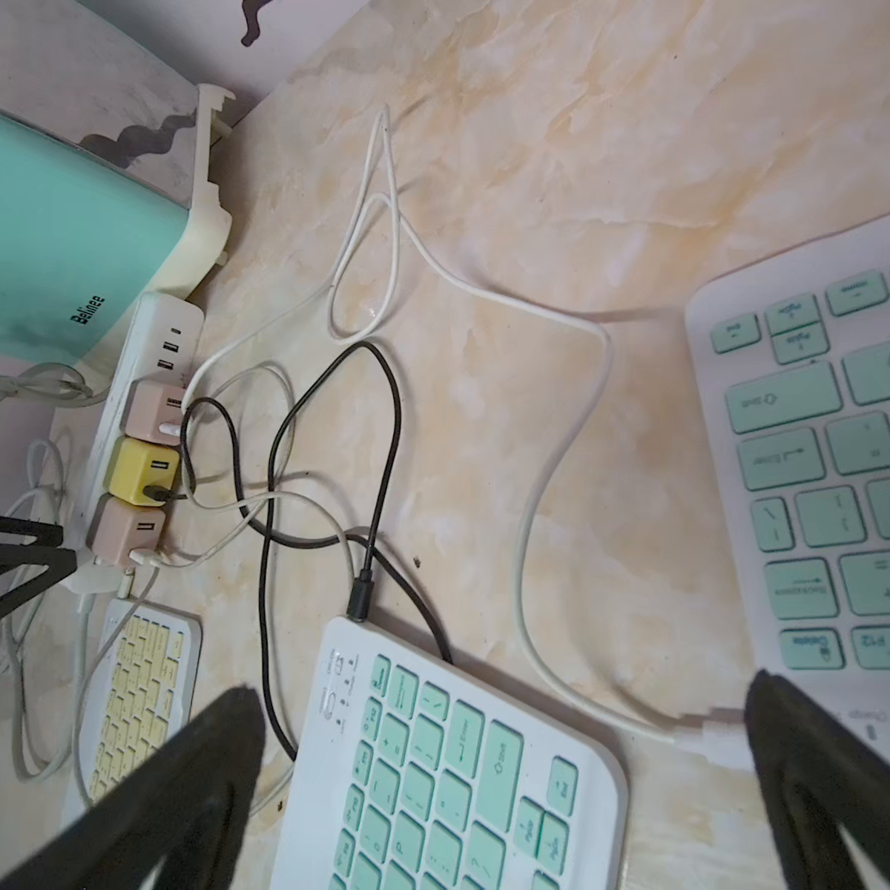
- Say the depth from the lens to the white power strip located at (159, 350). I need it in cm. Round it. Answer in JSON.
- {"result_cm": 40}
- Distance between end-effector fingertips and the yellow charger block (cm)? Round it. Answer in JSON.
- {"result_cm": 37}
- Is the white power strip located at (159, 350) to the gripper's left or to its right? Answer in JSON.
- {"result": "left"}
